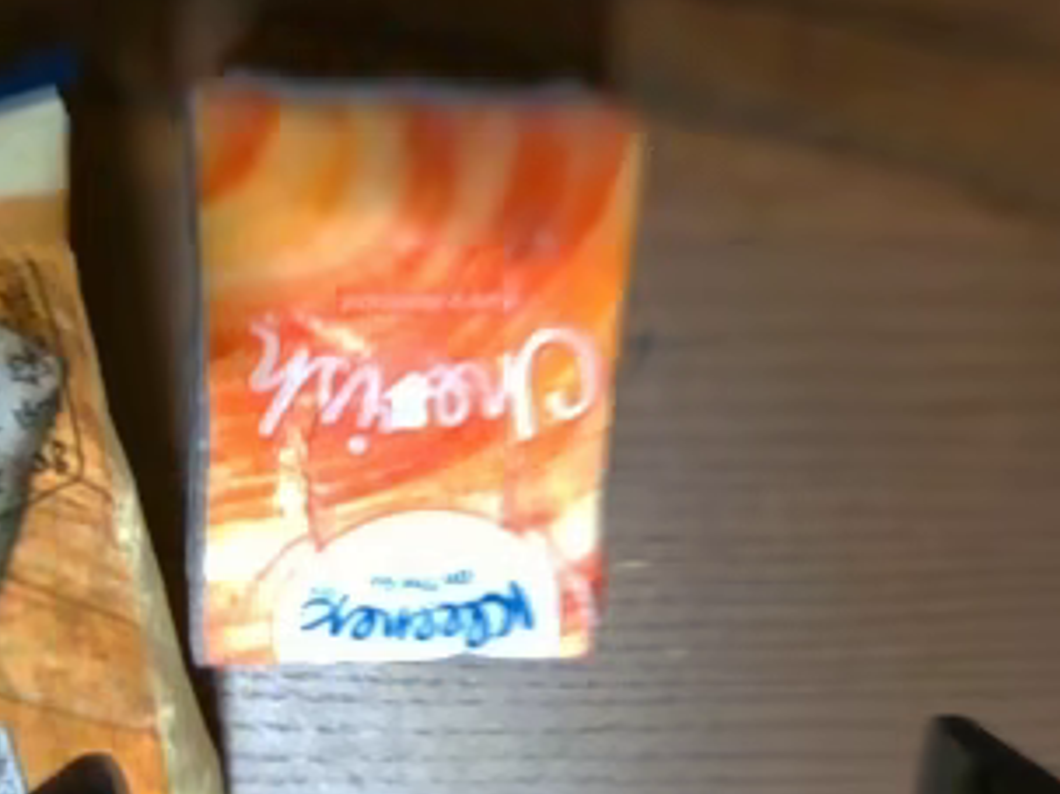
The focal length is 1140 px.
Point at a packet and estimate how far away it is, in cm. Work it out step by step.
Pixel: (414, 211)
Edge pixels: (418, 89), (418, 659)
Apparent size = 659 - 89 = 570 px
Actual size: about 7.0 cm
Depth = focal length * actual size / apparent size = 1140 * 7.0 / 570 = 14.0 cm
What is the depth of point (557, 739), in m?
0.187
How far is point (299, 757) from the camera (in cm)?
18.4
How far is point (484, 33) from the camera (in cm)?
15.0
